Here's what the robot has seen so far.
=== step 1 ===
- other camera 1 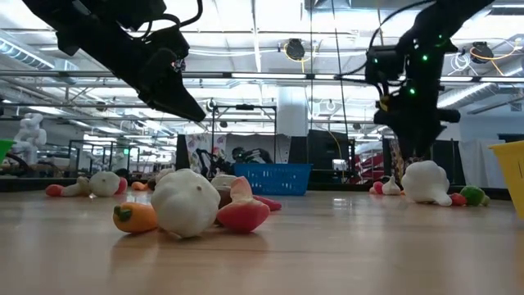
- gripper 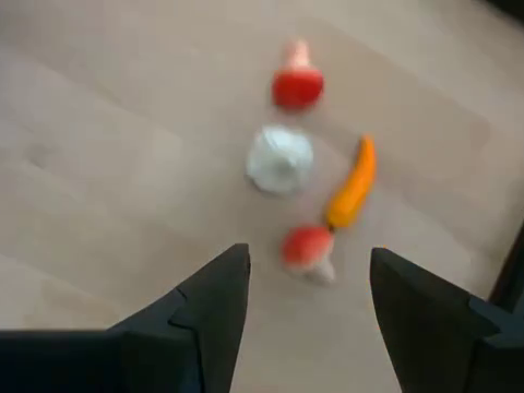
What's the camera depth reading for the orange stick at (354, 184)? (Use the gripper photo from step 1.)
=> 191 millimetres.
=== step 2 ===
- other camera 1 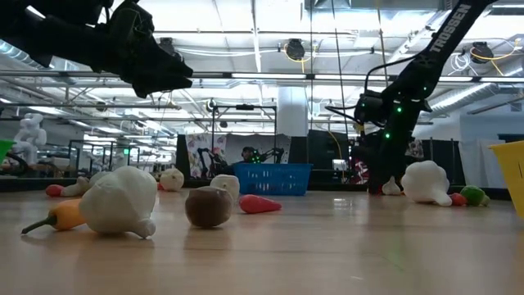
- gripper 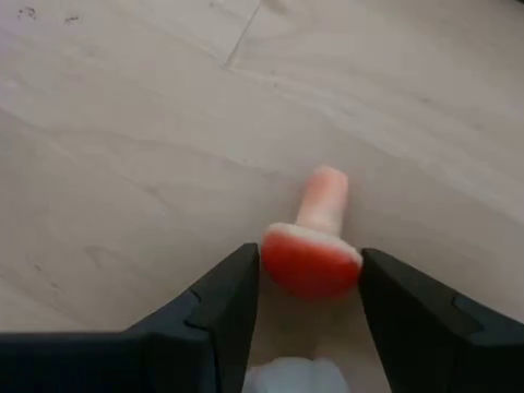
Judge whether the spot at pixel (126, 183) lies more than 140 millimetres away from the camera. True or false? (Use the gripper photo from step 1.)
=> True.
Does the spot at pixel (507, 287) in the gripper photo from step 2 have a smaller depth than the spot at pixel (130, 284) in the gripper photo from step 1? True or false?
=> True.
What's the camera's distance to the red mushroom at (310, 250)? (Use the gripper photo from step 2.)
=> 92 millimetres.
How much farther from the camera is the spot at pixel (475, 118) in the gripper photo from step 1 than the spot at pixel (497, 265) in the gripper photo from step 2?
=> 106 millimetres.
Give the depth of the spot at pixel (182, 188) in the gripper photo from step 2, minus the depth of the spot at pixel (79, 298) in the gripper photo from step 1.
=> -77 millimetres.
